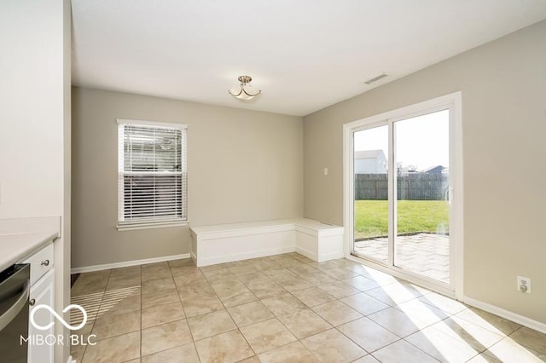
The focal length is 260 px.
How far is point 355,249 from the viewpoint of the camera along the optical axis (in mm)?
4094

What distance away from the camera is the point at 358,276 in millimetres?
3346

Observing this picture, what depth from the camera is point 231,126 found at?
448 cm

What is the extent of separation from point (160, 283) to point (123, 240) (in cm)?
107

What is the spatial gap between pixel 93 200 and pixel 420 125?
14.5 ft

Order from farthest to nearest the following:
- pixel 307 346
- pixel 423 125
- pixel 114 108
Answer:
pixel 114 108 → pixel 423 125 → pixel 307 346

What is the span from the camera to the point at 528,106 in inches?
85.4

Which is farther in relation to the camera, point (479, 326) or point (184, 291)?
point (184, 291)

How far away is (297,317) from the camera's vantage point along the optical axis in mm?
2352

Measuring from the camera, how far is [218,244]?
12.7ft

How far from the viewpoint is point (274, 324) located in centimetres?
224

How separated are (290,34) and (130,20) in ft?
4.40

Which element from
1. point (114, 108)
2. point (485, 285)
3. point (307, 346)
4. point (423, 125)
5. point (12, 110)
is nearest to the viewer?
point (12, 110)

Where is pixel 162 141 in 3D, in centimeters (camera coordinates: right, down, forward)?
(-172, -62, 399)

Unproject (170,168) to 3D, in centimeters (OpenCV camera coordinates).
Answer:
(-162, -21, 404)

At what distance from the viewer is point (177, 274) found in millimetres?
3424

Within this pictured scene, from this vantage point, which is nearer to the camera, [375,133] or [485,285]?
[485,285]

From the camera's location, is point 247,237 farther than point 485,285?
Yes

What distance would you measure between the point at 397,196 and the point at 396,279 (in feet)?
3.48

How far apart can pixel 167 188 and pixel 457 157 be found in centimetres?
383

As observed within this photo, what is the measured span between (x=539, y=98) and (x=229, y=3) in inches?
102

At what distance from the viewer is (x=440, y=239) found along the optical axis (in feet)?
9.52

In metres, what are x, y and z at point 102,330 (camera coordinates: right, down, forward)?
(-1.42, 1.24, 2.14)
